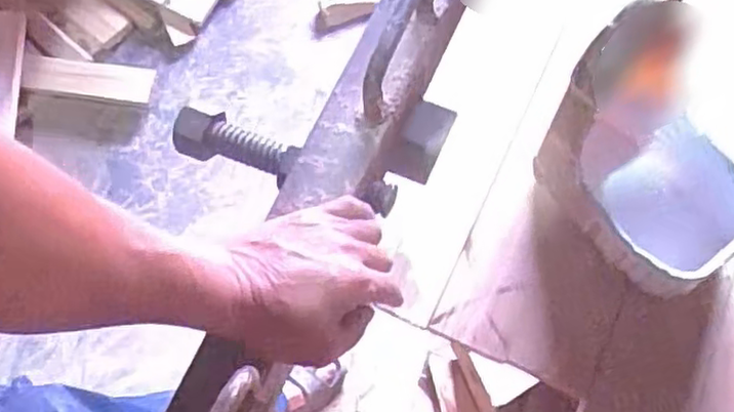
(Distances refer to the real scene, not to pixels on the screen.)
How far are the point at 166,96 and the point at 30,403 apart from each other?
1.036 meters

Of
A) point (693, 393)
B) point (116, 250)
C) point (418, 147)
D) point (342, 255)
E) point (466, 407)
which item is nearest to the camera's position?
point (116, 250)

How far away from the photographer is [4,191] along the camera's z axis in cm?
30.8

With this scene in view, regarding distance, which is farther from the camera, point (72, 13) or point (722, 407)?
point (72, 13)

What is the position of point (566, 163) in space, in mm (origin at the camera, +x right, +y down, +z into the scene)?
(137, -29, 491)

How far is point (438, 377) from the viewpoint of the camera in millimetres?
1199

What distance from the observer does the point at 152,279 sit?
1.298 ft

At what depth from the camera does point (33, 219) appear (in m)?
0.322

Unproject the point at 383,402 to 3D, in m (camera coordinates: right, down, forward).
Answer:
(0.029, 0.337, 1.226)

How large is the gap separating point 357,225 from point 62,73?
1.166 metres

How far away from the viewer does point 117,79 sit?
144.5cm

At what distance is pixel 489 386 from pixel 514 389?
0.036 meters

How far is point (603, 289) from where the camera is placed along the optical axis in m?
0.548

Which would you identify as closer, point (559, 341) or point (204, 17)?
point (559, 341)

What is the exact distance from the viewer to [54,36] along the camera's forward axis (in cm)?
146.8

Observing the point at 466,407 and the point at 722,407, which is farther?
the point at 466,407

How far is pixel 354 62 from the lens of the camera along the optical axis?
569 mm

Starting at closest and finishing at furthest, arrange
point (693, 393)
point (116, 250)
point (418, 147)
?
point (116, 250) < point (693, 393) < point (418, 147)

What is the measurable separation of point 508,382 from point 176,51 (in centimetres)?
95.8

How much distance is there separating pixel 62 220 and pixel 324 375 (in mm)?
903

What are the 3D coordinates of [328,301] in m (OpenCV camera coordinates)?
(-0.025, 0.063, 0.471)

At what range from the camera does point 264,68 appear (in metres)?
1.477
